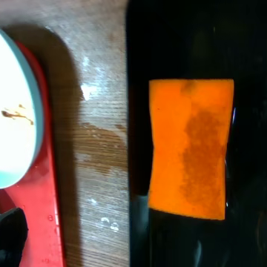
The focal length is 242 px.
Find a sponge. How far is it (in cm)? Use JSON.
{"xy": [192, 149], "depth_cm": 16.0}
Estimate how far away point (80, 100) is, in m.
0.222
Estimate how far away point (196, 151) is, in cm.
16.0
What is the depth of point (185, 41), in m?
0.176
